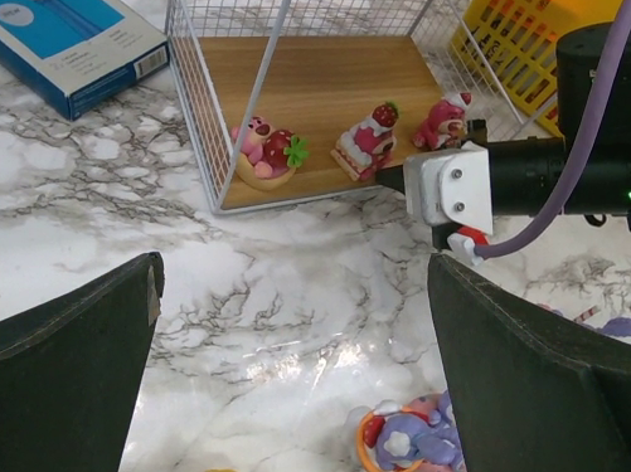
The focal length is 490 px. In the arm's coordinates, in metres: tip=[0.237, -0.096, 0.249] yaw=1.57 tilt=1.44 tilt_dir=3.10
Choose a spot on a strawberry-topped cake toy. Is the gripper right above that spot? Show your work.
Strawberry-topped cake toy: at (363, 152)
Going straight down, the gripper lands at: (196, 403)
Error right in the picture ≈ 0.113 m
Error up in the picture ≈ 0.207 m
Picture right, in the arm's axes = (cos(yaw), sin(yaw)) = (cos(1.57), sin(1.57)) = (0.001, 1.000)
Picture up, in the arm's axes = (-sin(yaw), cos(yaw)) = (-1.000, 0.001)
Move = error right * picture right + error up * picture up = 0.113 * (0.001, 1.000) + 0.207 * (-1.000, 0.001) = (-0.207, 0.113) m
New position = tip + move = (0.237, -0.096) + (-0.207, 0.113) = (0.030, 0.017) m
Distance to move = sqrt((-0.207)^2 + 0.113^2) = 0.236 m
Lined up (within 0.02 m)? 0.236 >= 0.02, so no
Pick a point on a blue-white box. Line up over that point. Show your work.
Blue-white box: at (68, 39)
Going straight down, the gripper lands at: (196, 403)
Error right in the picture ≈ -0.147 m
Error up in the picture ≈ 0.274 m
Picture right, in the arm's axes = (cos(yaw), sin(yaw)) = (cos(1.57), sin(1.57)) = (0.001, 1.000)
Picture up, in the arm's axes = (-sin(yaw), cos(yaw)) = (-1.000, 0.001)
Move = error right * picture right + error up * picture up = -0.147 * (0.001, 1.000) + 0.274 * (-1.000, 0.001) = (-0.274, -0.147) m
New position = tip + move = (0.237, -0.096) + (-0.274, -0.147) = (-0.037, -0.243) m
Distance to move = sqrt((-0.274)^2 + (-0.147)^2) = 0.311 m
Lined up before moving (within 0.02 m)? 0.311 >= 0.02, so no
